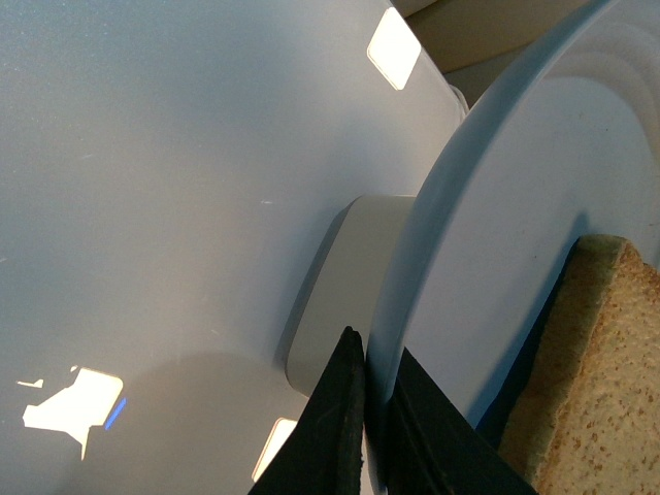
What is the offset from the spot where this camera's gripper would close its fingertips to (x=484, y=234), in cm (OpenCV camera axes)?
(3.5, -2.7, 1.6)

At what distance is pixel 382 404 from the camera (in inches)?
3.15

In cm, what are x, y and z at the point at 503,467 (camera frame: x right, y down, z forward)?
(2.7, 3.3, 6.3)

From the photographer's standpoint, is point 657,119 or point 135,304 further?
point 135,304

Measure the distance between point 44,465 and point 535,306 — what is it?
1.218 ft

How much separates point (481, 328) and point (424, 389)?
59 millimetres

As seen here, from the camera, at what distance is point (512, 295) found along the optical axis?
134 millimetres

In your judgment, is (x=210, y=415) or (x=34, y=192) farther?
(x=210, y=415)

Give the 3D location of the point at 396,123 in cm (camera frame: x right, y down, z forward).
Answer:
(9.0, -17.4, 55.0)

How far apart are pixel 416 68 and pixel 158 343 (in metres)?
0.48

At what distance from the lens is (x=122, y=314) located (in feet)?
1.14

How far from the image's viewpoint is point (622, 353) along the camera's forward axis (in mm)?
140

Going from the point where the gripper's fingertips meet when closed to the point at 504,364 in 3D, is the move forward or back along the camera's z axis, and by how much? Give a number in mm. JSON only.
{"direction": "forward", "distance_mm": 40}

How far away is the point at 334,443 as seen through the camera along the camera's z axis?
6.5 centimetres

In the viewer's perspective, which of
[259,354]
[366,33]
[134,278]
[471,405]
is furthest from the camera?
[366,33]

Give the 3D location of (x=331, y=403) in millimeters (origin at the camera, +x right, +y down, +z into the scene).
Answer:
(0, 27, 73)

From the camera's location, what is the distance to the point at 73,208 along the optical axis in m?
0.32

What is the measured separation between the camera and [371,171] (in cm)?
52.6

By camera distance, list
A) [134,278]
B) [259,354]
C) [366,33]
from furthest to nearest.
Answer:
[366,33] → [259,354] → [134,278]

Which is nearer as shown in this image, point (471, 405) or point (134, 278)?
point (471, 405)

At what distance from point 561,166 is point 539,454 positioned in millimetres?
90

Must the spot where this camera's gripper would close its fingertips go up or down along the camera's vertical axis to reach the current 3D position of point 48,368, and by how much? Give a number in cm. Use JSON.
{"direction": "down", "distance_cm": 6.8}

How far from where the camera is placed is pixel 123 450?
0.35 m

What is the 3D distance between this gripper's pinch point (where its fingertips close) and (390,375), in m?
0.02

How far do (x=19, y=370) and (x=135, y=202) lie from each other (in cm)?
15.4

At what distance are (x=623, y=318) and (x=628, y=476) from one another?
56 mm

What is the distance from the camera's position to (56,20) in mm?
305
